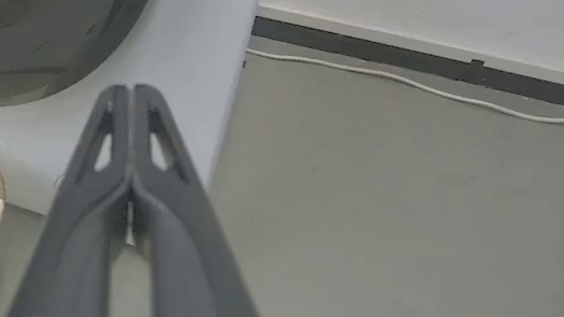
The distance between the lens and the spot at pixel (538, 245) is 85 centimeters.
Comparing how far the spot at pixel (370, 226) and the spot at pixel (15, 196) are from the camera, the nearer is the spot at pixel (15, 196).
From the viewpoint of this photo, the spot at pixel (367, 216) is 81 centimeters away.
